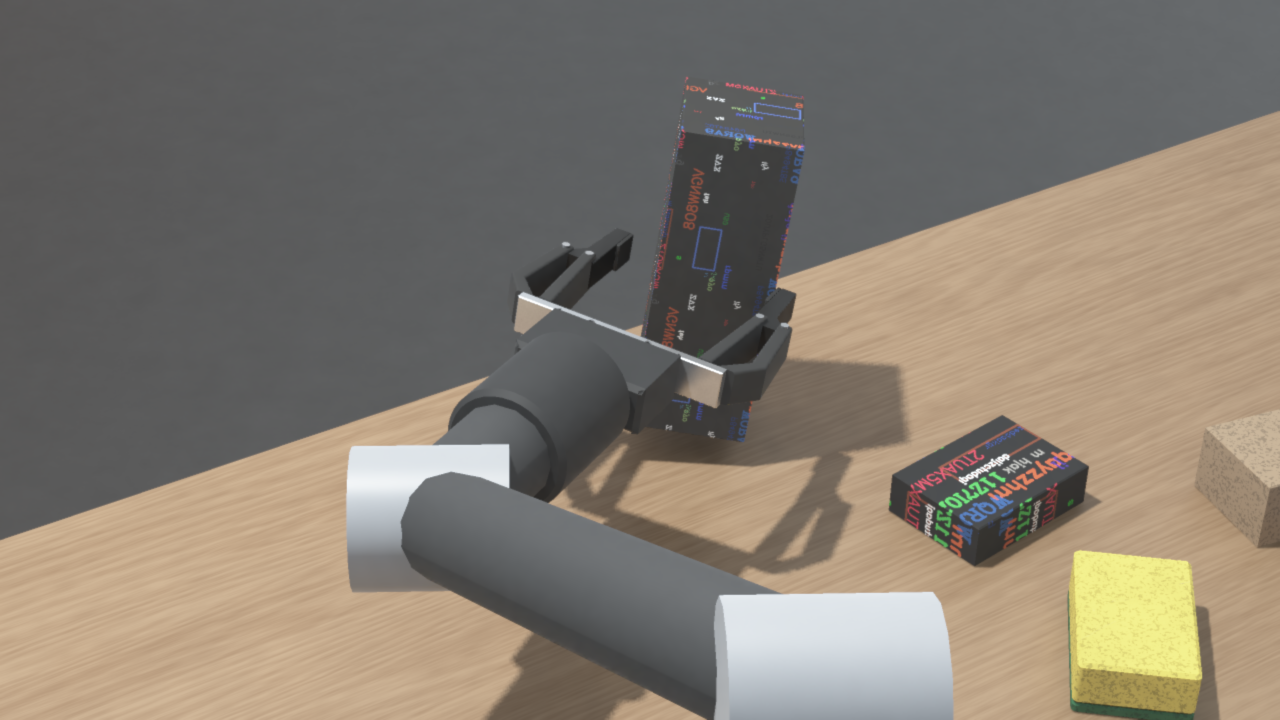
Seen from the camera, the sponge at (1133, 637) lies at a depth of one hundred seventeen centimetres.
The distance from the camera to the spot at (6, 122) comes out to three hundred fifty-seven centimetres.
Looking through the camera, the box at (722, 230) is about one hundred twenty-seven centimetres away.
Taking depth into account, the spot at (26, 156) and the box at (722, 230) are two hundred forty-three centimetres apart.
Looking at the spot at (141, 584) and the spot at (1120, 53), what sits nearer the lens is the spot at (141, 584).
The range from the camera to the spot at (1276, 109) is three hundred sixty-eight centimetres.
